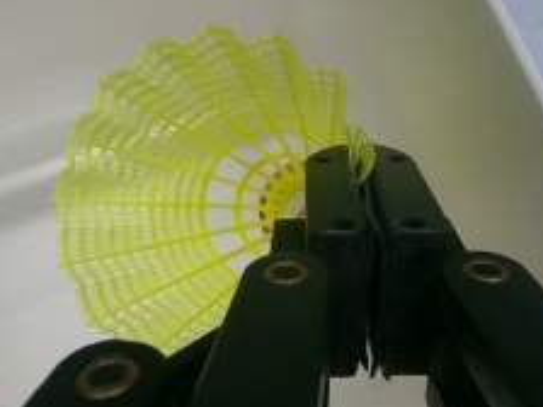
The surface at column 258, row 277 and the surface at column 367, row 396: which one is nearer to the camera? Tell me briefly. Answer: The surface at column 258, row 277.
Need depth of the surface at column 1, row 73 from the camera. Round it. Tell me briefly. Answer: Approximately 8 in.
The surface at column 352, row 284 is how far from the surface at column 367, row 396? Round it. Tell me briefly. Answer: Approximately 5 in.
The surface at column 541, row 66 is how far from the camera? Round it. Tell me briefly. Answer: It's 10 in away.
